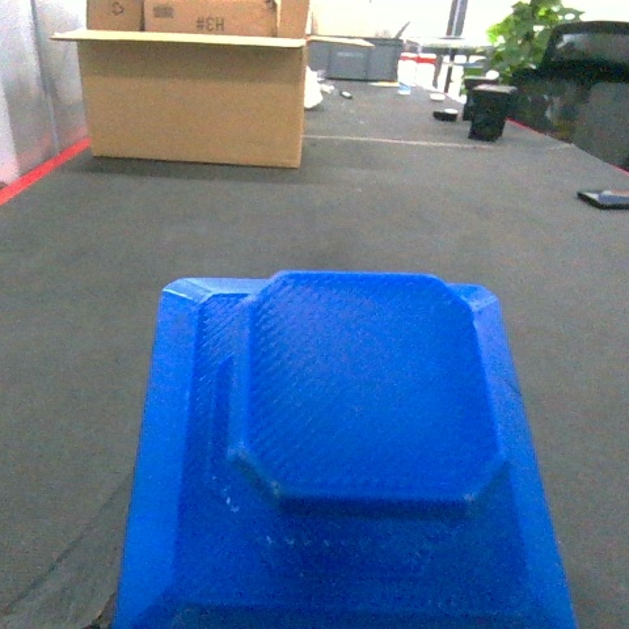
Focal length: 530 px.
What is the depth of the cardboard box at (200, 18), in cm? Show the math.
Physical span ~ 26.1 cm
Endpoints: (144, 18), (277, 18)
Span in pixels = 277 - 144 = 133 px
Depth = focal length * physical span / span in pixels = 530 * 26.1 / 133 = 104.0 cm
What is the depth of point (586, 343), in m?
0.563
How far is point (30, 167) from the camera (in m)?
1.080
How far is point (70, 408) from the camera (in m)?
0.443
